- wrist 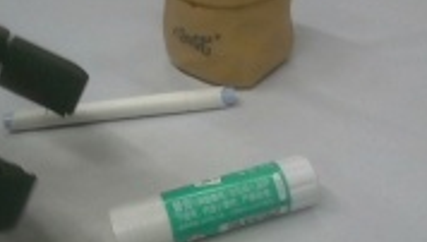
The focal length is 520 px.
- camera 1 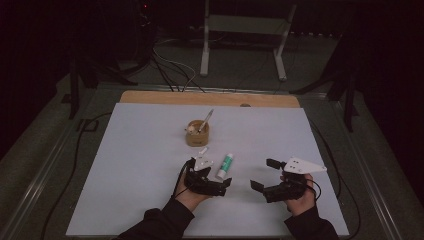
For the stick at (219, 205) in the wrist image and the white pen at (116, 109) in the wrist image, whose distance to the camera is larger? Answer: white pen
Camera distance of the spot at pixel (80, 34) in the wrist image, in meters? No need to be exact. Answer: 0.42
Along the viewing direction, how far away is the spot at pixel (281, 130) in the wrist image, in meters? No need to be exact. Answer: 0.30
